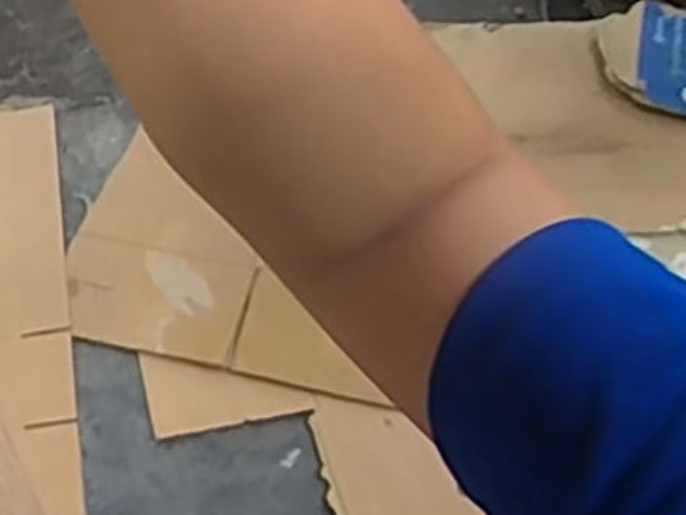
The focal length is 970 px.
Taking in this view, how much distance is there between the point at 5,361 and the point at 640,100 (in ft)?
3.02

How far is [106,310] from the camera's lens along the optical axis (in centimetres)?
114.3

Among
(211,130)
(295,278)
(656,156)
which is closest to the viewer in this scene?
(211,130)

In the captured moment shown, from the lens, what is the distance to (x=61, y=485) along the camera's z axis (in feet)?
3.31

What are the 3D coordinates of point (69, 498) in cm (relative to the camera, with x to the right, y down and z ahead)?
(-28.4, 25.1, 99.9)

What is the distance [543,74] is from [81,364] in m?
0.79

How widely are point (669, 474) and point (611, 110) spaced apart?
1.19 meters

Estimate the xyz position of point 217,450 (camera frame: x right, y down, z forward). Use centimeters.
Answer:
(-13.7, 20.5, 105.4)

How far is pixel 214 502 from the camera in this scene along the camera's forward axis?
3.318 ft

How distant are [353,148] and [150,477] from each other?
799 millimetres

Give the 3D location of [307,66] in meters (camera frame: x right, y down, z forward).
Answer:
(-0.010, -0.055, 0.280)

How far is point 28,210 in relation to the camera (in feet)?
4.08

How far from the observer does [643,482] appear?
279 mm

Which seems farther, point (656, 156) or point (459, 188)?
point (656, 156)

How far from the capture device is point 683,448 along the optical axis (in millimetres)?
275

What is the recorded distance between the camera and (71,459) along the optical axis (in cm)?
103.1

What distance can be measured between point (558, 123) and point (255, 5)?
1.20 metres

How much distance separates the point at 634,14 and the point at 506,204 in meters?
1.33

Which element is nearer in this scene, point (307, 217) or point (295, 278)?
point (307, 217)

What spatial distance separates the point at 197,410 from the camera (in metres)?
1.08

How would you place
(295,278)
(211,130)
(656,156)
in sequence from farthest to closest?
(656,156), (295,278), (211,130)

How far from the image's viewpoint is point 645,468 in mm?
278

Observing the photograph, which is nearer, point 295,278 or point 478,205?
point 478,205
